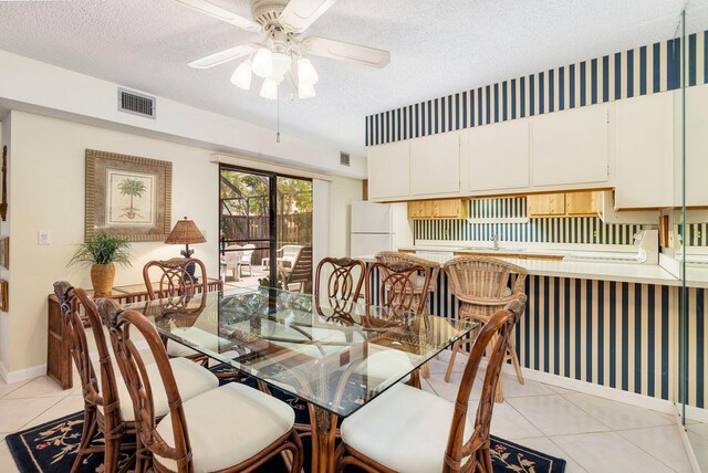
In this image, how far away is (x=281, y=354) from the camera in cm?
157

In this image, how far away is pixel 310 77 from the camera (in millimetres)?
1926

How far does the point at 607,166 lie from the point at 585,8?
3.77 feet

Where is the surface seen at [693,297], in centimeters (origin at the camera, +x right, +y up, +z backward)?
(214, -39, -218)

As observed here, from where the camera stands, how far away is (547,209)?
4.65 m

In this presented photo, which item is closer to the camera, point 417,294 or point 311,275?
point 417,294

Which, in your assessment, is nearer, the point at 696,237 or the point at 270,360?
the point at 270,360

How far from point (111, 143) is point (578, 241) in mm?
5513

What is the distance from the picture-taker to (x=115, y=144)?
3299mm

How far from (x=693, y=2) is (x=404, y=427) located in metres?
2.74

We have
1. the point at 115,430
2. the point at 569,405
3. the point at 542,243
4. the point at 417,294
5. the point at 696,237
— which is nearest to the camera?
the point at 115,430

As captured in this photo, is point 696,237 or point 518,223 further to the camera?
point 518,223

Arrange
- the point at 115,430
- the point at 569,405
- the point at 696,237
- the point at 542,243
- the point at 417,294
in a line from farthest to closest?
the point at 542,243 → the point at 417,294 → the point at 569,405 → the point at 696,237 → the point at 115,430

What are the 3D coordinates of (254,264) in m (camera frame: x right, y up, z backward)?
(-1.36, -0.39, -4.75)

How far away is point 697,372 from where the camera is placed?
2.19 m

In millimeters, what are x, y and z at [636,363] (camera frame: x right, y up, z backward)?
(1975, -885, -2412)

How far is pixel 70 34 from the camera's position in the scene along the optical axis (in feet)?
7.57

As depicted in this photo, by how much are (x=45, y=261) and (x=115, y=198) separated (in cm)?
76

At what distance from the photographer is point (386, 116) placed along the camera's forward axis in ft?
12.8

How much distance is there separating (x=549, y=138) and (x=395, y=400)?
255 centimetres

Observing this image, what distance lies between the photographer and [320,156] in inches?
203

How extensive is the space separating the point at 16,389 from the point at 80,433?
1.15m

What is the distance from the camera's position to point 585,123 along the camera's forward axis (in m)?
2.71
